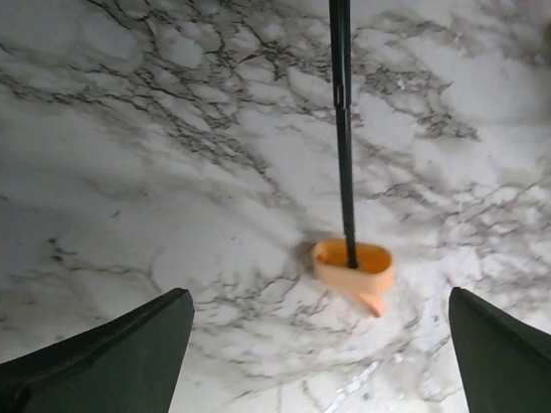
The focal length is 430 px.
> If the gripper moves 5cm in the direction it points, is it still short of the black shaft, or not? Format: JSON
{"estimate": true}
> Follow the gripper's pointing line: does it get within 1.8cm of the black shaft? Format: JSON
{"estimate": false}
